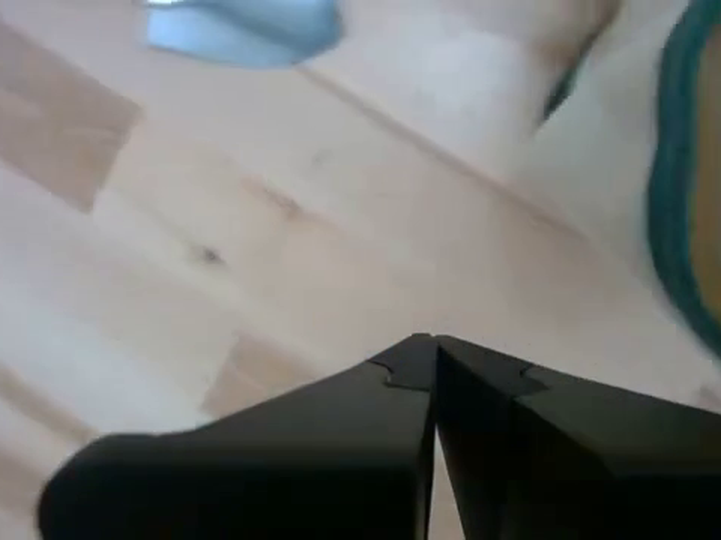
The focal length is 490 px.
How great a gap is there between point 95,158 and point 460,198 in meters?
0.138

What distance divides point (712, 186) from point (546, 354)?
0.082m

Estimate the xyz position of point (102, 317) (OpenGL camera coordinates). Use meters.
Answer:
(-0.101, -0.019, -0.198)

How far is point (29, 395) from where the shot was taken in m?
0.207

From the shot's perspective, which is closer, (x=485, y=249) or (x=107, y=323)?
(x=485, y=249)

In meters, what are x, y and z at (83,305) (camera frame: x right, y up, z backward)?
(-0.109, -0.014, -0.199)

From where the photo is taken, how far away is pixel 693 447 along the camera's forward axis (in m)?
0.039

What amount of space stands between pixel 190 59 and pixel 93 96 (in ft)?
0.130

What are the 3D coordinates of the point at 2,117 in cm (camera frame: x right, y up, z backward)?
(-13.5, 5.8, -19.2)

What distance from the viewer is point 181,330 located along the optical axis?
0.639 ft

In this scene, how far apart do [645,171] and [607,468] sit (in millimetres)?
159

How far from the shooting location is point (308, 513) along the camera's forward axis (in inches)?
1.31

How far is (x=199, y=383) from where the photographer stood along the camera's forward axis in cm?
19.7

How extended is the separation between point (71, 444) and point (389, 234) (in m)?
0.159

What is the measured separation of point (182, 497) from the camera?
0.034 m

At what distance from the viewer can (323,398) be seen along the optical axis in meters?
0.056

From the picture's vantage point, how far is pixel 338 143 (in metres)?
0.177

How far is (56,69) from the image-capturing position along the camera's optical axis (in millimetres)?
187

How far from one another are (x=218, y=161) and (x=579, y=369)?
154 millimetres

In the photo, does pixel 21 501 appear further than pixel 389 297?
Yes
